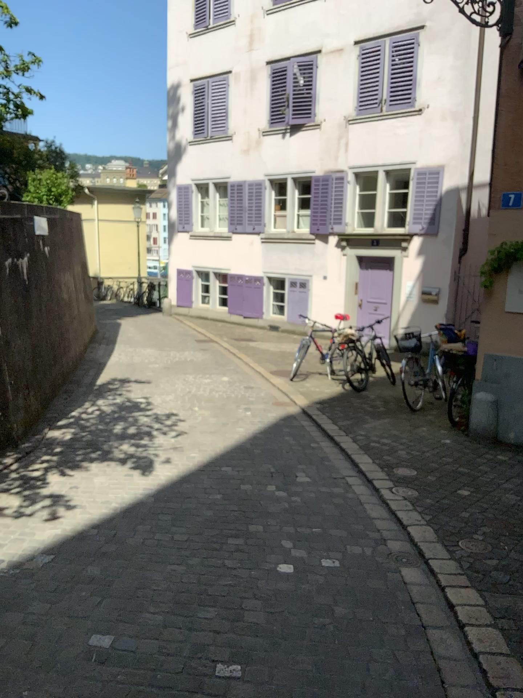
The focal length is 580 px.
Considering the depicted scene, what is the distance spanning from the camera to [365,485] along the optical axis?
464cm

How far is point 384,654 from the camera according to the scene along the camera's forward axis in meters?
2.46

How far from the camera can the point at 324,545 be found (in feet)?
11.5

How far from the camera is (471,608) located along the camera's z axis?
2.82 m

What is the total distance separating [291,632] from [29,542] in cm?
165

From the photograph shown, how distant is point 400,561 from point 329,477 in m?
1.51

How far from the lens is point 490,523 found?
3.90 meters

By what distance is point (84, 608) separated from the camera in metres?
2.66

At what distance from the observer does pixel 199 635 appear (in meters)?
2.50

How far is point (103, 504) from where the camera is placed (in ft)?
13.1

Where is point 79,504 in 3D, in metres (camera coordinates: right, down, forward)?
(-1.25, 1.07, 3.97)

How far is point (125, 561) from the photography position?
3.14m

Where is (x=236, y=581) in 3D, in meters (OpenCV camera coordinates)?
(-0.13, 1.20, 3.00)

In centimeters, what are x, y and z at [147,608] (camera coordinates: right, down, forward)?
(-53, 120, 269)
